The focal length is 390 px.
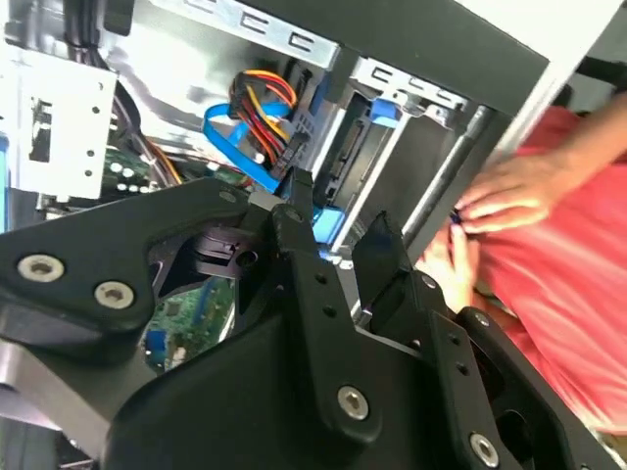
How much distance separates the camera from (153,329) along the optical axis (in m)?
0.460

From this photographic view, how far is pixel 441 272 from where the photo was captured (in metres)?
0.568

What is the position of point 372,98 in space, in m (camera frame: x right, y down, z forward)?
(0.034, -0.074, 0.214)

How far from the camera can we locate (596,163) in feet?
1.797

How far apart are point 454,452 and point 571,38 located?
547 millimetres

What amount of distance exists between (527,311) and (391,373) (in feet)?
2.460

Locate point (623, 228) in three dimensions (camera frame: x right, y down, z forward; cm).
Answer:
(47.5, -0.7, 58.4)

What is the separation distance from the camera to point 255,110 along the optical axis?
0.638 feet

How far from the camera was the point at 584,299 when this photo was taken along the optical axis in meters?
0.629

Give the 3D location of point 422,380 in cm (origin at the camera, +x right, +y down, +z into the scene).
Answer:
(2.4, 3.2, 8.4)

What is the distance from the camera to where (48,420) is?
0.216 feet

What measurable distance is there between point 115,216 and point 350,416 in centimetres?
6.2

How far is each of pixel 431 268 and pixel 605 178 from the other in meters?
0.326

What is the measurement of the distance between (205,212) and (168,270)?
0.017m

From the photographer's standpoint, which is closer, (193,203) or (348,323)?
(348,323)

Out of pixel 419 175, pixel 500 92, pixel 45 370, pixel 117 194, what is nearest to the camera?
pixel 45 370

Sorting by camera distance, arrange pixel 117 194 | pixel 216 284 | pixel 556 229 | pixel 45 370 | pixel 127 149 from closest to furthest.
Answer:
pixel 45 370
pixel 127 149
pixel 117 194
pixel 216 284
pixel 556 229

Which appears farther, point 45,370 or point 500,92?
point 500,92

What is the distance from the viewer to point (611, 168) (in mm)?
610

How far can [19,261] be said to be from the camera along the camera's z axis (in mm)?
63

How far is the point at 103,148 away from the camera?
0.557 ft

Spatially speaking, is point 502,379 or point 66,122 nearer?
point 502,379

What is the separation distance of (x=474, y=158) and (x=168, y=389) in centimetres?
24.0
